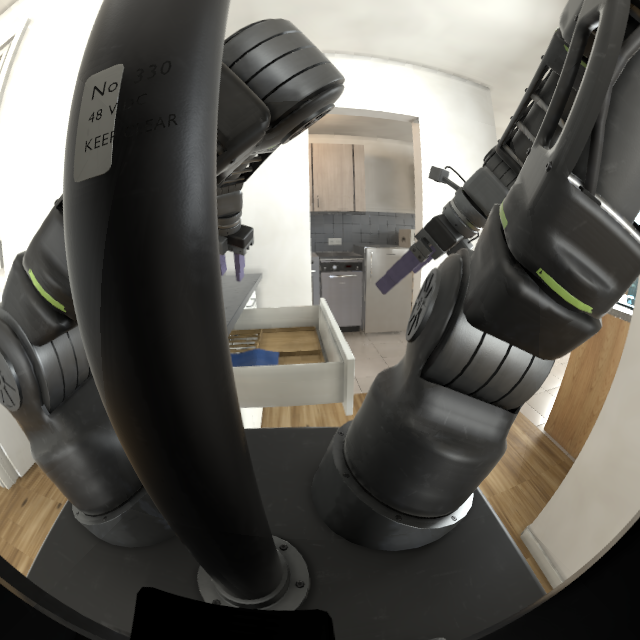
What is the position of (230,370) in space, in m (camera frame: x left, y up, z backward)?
(0.030, -0.017, -0.091)

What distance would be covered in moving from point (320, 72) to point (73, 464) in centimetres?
33.7

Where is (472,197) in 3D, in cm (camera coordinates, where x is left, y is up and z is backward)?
(-20.5, 16.5, -31.3)

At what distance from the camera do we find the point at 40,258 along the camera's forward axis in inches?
4.35

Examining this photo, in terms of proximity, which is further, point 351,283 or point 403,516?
point 351,283

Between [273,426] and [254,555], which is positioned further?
[273,426]

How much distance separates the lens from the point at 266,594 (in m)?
0.123

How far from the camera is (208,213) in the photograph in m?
0.071

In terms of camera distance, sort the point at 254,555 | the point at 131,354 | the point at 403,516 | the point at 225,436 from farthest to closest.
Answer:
the point at 403,516
the point at 254,555
the point at 225,436
the point at 131,354

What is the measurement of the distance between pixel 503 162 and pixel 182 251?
37.5 cm

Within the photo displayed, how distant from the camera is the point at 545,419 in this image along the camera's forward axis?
144.2 centimetres

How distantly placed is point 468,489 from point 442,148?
201.1cm

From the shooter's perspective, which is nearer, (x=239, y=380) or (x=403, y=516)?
(x=403, y=516)

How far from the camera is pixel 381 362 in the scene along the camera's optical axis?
2.492 metres

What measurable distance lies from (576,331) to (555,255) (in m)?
0.052

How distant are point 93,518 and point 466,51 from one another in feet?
7.729

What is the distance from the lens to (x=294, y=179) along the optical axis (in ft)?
4.999

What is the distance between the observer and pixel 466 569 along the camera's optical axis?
0.140 meters

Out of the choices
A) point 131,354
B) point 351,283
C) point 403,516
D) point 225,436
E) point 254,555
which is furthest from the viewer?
point 351,283

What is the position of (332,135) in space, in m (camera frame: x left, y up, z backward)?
(-0.157, 2.317, -2.984)

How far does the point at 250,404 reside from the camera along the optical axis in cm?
64.3

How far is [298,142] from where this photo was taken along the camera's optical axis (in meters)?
1.452
